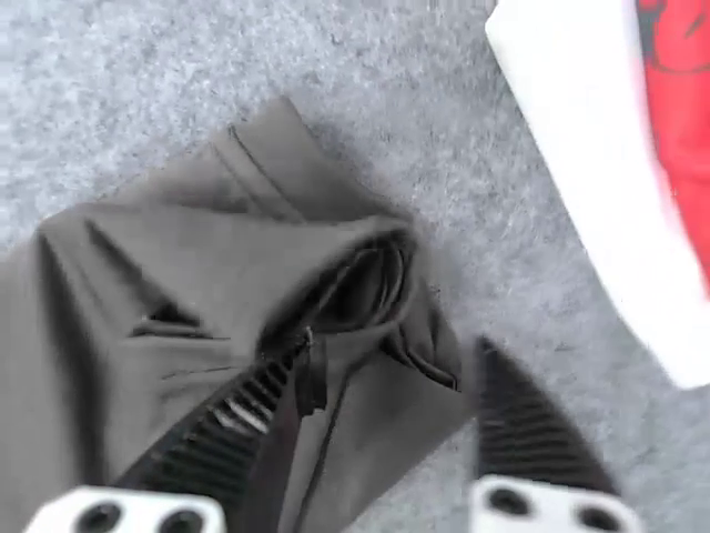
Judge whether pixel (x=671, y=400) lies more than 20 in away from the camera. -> no
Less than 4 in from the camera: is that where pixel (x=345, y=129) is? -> no
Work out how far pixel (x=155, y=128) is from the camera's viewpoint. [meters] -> 0.168 m
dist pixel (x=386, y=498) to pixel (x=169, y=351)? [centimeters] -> 9.8 cm
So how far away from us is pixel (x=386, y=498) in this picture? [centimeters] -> 19.1 cm
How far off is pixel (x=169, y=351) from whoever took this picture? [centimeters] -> 16.6 cm
